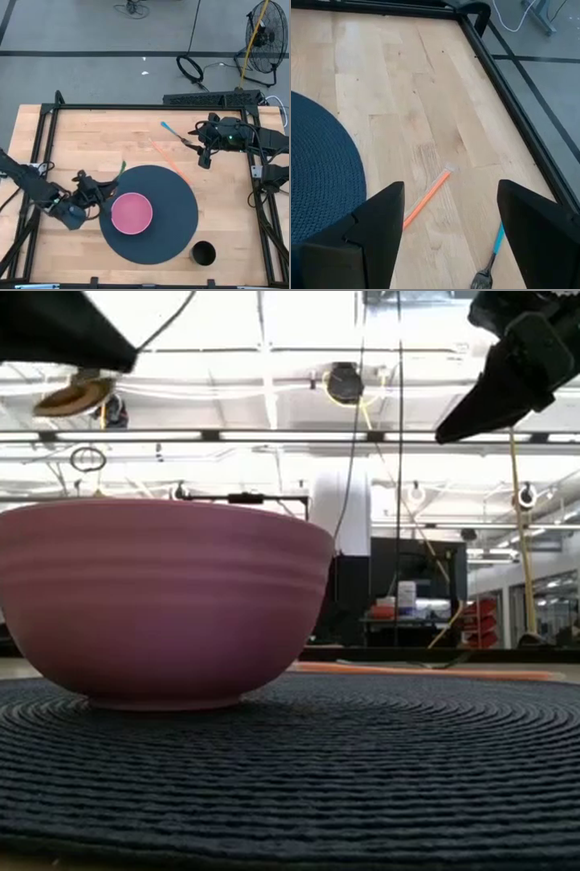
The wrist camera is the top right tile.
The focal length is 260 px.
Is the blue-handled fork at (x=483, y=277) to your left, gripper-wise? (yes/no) no
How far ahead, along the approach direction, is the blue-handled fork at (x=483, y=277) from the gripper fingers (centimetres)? 13.0 centimetres
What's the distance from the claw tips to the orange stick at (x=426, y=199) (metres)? 0.241 metres
